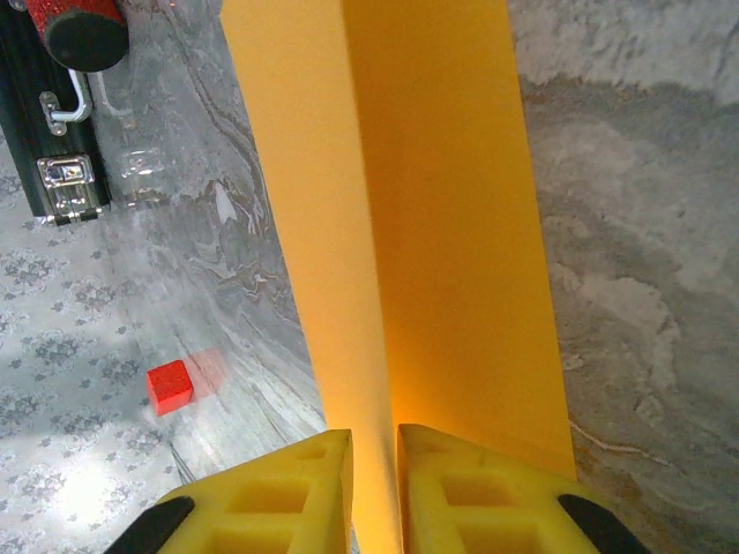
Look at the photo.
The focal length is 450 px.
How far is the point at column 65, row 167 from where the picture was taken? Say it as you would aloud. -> forty-one centimetres
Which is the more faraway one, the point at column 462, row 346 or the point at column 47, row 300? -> the point at column 47, row 300
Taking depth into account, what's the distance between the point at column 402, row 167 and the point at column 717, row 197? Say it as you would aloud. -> five centimetres
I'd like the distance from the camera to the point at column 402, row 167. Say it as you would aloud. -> nine centimetres
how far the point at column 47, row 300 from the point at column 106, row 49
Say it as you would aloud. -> fifty centimetres
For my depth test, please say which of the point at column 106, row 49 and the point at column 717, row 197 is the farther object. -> the point at column 106, row 49
